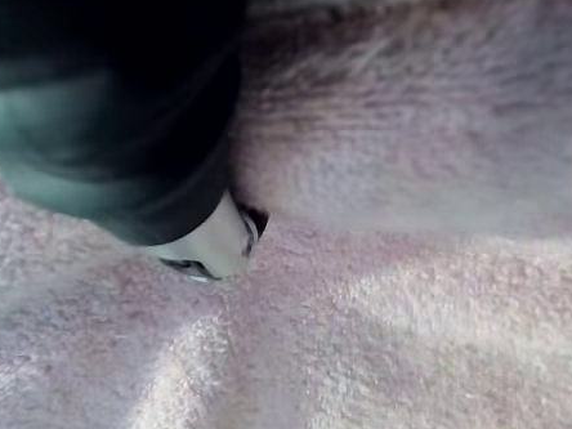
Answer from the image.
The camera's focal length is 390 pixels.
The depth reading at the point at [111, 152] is 7.6 cm.
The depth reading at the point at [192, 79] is 8.5 cm.
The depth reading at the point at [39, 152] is 7.1 cm.
